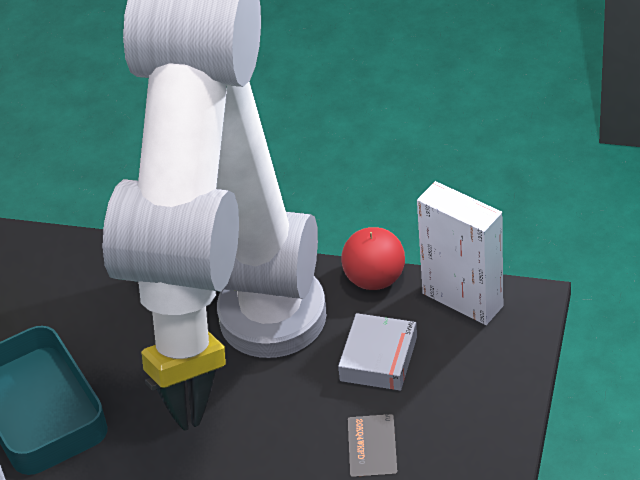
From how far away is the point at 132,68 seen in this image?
1.73m

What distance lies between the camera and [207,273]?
1722 mm

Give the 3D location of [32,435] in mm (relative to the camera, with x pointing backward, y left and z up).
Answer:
(-2096, 341, -232)

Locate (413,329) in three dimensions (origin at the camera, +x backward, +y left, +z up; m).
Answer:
(-2.128, -0.113, -0.108)

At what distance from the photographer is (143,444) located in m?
2.08

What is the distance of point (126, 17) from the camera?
5.596 ft

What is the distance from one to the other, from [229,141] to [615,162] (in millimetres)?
1567

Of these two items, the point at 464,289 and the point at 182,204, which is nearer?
the point at 182,204

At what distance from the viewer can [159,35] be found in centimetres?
170.0

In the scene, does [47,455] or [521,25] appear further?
[521,25]

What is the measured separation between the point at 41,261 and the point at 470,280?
22.55 inches

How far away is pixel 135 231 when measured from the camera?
5.662ft

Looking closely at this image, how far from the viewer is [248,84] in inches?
71.78

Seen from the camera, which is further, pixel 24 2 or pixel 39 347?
pixel 24 2

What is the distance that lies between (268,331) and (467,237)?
270mm

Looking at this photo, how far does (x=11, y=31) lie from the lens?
369.1cm

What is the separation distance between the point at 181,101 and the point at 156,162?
0.215 ft

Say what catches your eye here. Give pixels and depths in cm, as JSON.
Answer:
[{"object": "card", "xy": [372, 445], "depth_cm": 204.7}]
